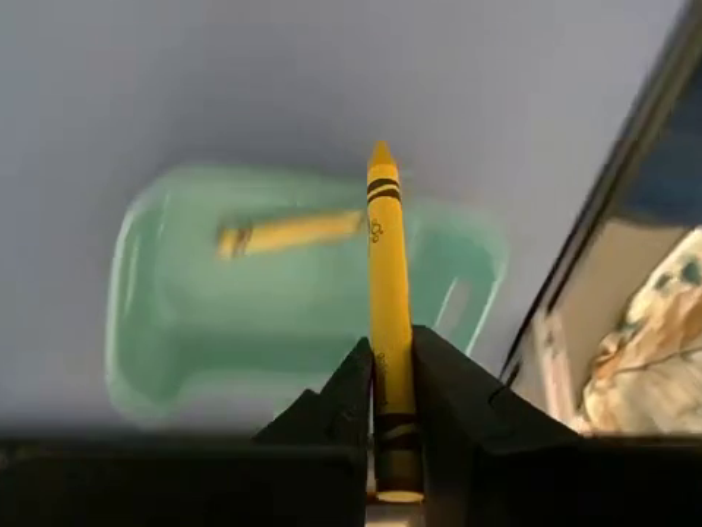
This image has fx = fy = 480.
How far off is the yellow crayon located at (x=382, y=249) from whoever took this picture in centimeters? The camera's distance to the yellow crayon located at (x=382, y=249) comes out to 10.7cm.
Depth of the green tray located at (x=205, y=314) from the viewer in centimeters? The green tray located at (x=205, y=314) is at a depth of 24.1cm.
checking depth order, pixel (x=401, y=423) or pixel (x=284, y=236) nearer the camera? Of pixel (x=401, y=423) and pixel (x=284, y=236), the shallower in depth is pixel (x=401, y=423).
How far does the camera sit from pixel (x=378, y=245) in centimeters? Pixel (x=378, y=245) appears at a camera distance of 10.8cm.
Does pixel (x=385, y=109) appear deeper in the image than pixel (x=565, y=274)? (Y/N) N
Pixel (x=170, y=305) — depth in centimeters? In this image, the depth of pixel (x=170, y=305) is roughly 23.2cm.
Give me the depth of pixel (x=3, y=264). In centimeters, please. From where the picture was taken, pixel (x=3, y=264) is about 19.9cm away.
